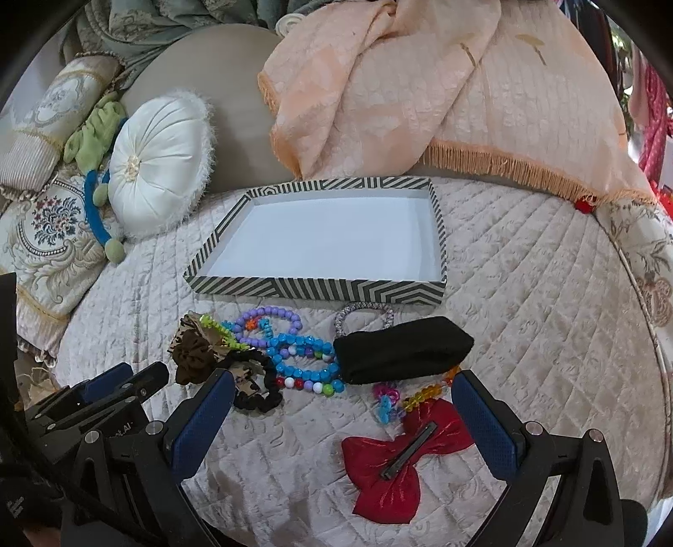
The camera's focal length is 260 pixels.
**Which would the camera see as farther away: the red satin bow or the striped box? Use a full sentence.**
Of the red satin bow and the striped box, the one with the larger depth is the striped box.

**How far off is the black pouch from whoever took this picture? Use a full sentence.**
In camera coordinates, the black pouch has a depth of 18.7 cm.

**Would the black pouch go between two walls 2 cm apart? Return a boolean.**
False

